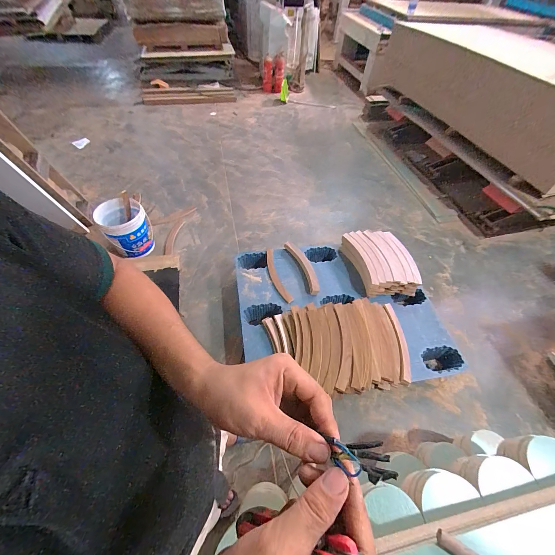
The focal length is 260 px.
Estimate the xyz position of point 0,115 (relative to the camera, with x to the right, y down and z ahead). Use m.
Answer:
(-1.390, -0.814, 1.302)

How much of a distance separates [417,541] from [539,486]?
443 mm

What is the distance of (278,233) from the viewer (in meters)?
2.212

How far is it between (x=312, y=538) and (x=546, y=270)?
279.4cm

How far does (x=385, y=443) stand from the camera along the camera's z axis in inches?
50.78

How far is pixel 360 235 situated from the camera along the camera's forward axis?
179.0 centimetres

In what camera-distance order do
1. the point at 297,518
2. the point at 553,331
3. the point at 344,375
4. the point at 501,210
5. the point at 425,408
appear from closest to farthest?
the point at 297,518 → the point at 344,375 → the point at 425,408 → the point at 553,331 → the point at 501,210

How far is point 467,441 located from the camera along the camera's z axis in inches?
44.21

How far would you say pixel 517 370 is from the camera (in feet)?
5.207

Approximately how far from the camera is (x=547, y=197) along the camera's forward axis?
73.34 inches

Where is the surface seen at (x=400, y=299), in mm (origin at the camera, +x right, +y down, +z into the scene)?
(809, 146, 1708)

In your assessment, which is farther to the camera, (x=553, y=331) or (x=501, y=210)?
(x=501, y=210)

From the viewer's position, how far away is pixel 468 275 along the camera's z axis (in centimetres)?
195.8

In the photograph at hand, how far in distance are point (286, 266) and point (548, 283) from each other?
2.016 m

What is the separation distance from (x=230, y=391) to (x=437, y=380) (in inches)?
64.77

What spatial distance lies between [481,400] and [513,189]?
5.518 ft

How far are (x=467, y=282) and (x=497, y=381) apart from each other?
2.360ft

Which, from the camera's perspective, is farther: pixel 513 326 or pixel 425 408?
pixel 513 326

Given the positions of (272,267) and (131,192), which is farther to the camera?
(131,192)

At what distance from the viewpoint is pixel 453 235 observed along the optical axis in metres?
2.214

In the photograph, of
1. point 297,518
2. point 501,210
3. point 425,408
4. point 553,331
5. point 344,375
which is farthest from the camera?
point 501,210

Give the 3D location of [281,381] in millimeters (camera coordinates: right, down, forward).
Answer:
(4, 103, 256)

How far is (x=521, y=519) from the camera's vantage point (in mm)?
686
